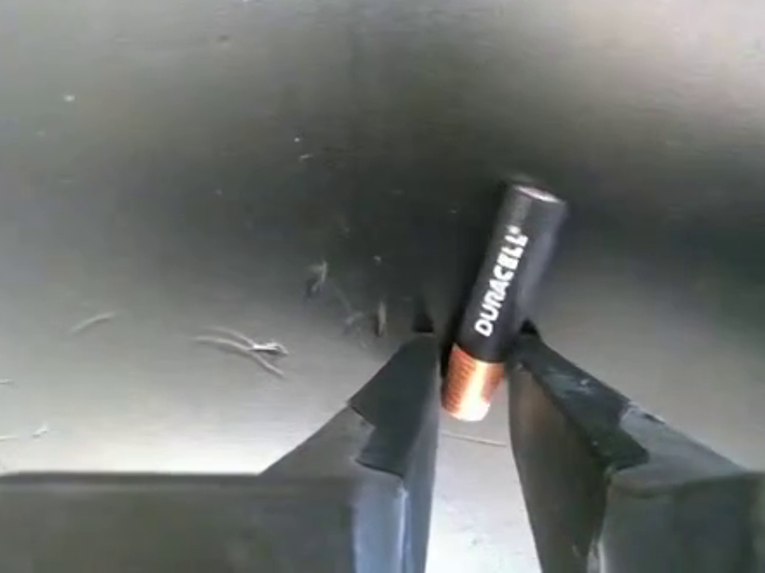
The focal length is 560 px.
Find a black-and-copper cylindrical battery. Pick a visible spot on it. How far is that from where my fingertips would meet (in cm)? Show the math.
Where the fingertips would meet: at (468, 363), depth ≈ 10.9 cm
Black-and-copper cylindrical battery: at (497, 296), depth ≈ 9.5 cm
Forward = object depth − fingertip depth = 9.5 − 10.9 = -1.4 cm
Right of the fingertips ≈ 0.4 cm
Down from the fingertips ≈ -1.4 cm
Distance = √(forward² + right² + down²) = √((-1.4)² + 0.4² + (-1.4)²) = 2.0 cm
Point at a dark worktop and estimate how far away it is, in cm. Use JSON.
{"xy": [113, 156], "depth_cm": 8.9}
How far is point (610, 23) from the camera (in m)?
0.085
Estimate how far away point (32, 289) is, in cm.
9.6
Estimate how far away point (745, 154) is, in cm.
9.3
